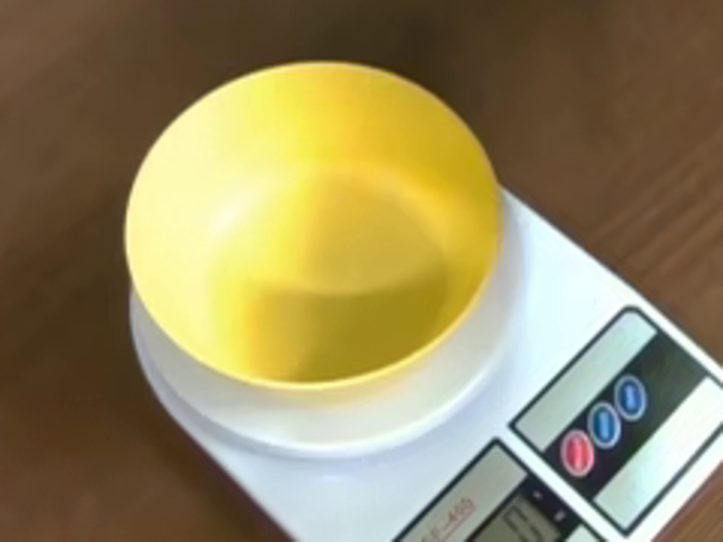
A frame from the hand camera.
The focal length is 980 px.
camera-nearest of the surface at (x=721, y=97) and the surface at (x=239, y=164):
The surface at (x=239, y=164).
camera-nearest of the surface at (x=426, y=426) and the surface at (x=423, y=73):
The surface at (x=426, y=426).
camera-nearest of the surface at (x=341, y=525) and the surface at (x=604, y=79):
The surface at (x=341, y=525).
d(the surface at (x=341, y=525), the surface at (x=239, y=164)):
132 millimetres.
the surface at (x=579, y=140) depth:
425 millimetres.
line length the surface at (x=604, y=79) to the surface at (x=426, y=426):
196 millimetres.
